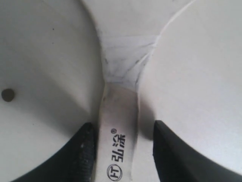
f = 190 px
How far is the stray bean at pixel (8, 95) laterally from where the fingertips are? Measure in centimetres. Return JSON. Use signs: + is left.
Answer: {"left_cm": 6.9}
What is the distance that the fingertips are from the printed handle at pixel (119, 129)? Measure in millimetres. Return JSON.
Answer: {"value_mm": 10}
